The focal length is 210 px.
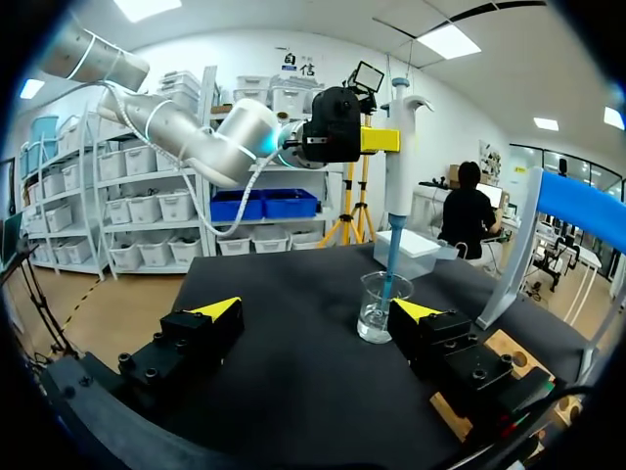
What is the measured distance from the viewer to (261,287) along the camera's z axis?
35.8cm

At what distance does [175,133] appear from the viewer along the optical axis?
0.288 meters

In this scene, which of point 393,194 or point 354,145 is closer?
point 393,194

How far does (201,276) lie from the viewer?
367 millimetres

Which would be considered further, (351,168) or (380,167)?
(380,167)

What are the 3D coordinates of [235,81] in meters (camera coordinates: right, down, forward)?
(-0.834, -1.494, 1.586)

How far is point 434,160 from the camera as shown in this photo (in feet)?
8.545

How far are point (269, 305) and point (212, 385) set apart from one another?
16.8cm

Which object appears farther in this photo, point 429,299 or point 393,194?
point 429,299

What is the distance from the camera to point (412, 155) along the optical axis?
0.178 meters

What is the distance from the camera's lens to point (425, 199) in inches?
81.87

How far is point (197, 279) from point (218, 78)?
214.6 centimetres

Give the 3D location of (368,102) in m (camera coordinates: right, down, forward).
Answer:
(0.463, -1.147, 1.583)

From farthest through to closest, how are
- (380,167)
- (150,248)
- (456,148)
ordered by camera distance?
(456,148) > (380,167) > (150,248)

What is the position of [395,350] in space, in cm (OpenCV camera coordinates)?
(10.3, 16.0, 22.4)

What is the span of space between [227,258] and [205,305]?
0.573ft

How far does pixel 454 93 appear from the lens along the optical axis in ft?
7.818

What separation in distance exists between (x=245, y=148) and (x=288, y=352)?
332 millimetres

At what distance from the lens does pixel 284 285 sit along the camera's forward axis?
370 mm

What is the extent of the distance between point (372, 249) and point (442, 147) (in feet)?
9.893

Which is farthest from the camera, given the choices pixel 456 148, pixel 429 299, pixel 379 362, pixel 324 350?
pixel 456 148

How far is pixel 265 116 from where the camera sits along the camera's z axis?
32.9 centimetres

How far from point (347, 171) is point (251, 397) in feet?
5.381
